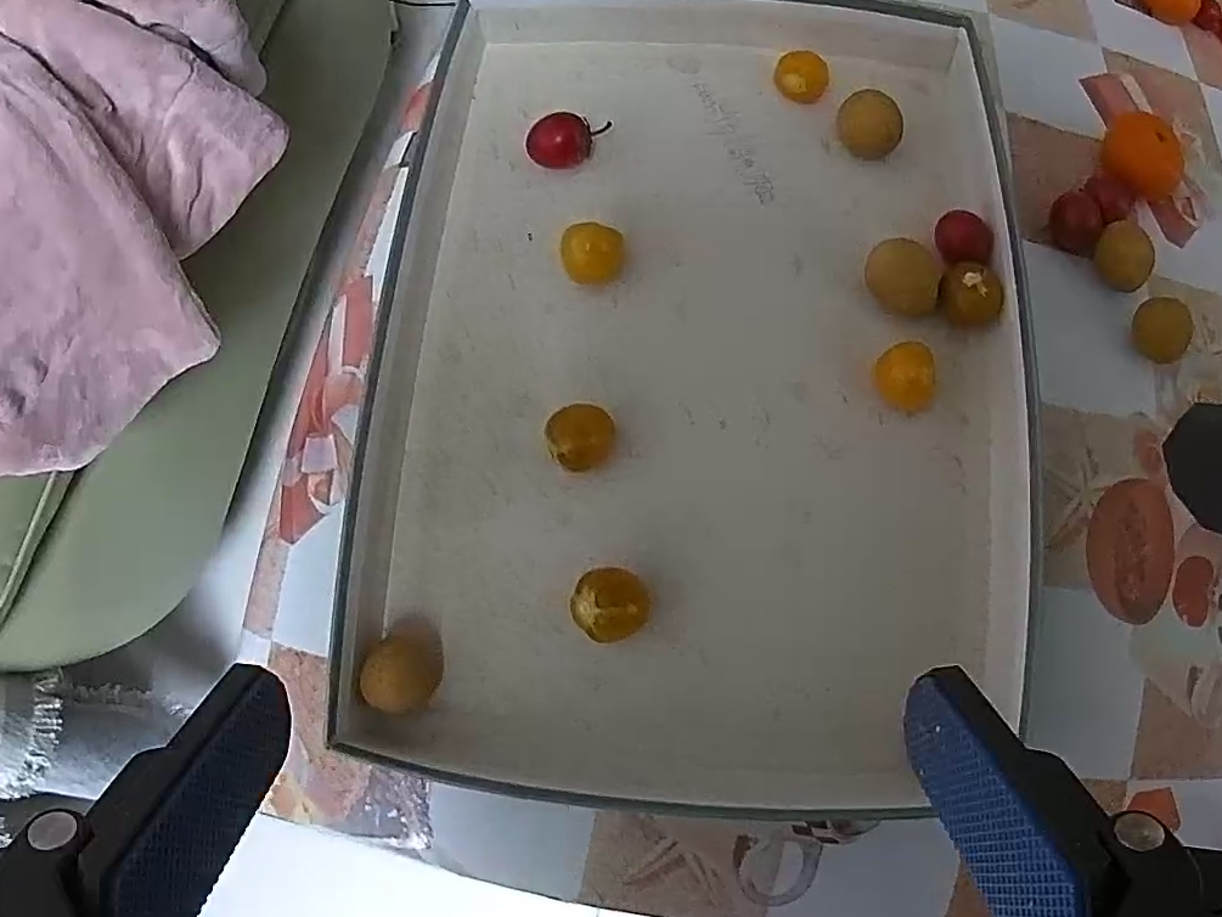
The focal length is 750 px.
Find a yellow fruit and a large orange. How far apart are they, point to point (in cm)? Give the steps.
Yellow fruit: at (612, 603), depth ~ 21.8 cm
Large orange: at (1138, 148), depth ~ 22.8 cm
Difference across the image ~ 27.4 cm
Depth difference = 22.8 - 21.8 = 1.0 cm
Total distance = sqrt(difference across the image**2 + depth difference**2) = sqrt(27.4**2 + 1.0**2) = 27.4 cm
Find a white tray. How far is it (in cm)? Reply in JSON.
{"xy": [821, 544], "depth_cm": 23.2}
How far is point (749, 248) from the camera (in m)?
0.257
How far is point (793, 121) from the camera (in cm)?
26.8
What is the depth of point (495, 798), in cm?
23.0
